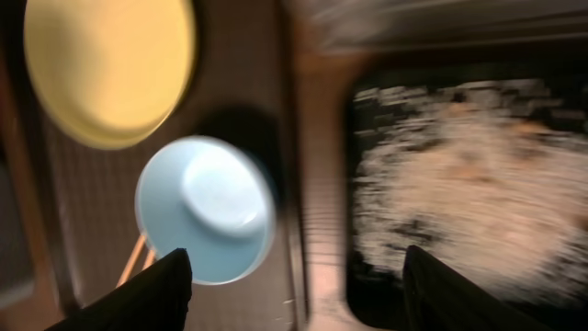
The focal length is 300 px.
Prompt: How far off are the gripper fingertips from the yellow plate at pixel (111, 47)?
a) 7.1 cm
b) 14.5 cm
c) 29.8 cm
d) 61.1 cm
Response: c

